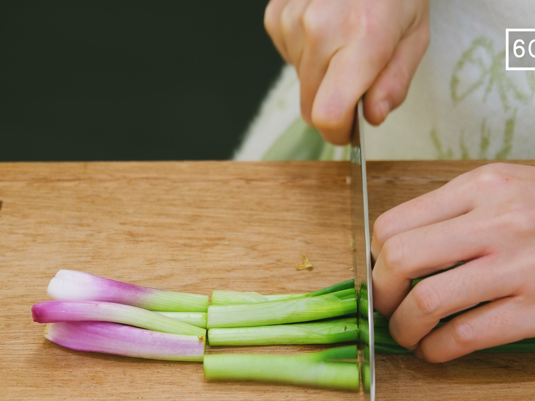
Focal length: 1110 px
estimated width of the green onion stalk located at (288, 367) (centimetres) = 1
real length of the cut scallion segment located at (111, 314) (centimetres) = 6
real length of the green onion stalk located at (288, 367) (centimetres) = 5
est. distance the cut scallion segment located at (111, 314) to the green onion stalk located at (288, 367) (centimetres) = 7
